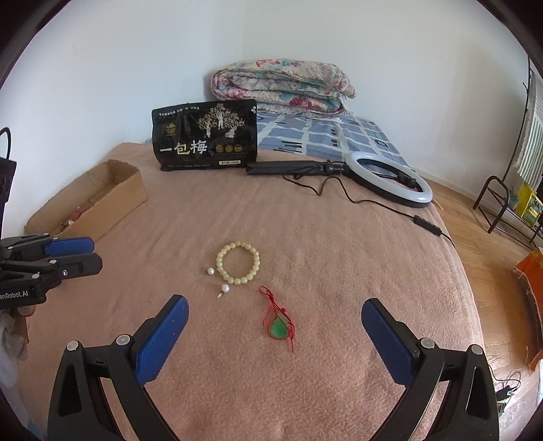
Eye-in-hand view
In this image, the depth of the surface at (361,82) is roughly 41.8 inches.
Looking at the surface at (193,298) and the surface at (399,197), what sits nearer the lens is the surface at (193,298).
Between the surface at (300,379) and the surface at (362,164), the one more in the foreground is the surface at (300,379).
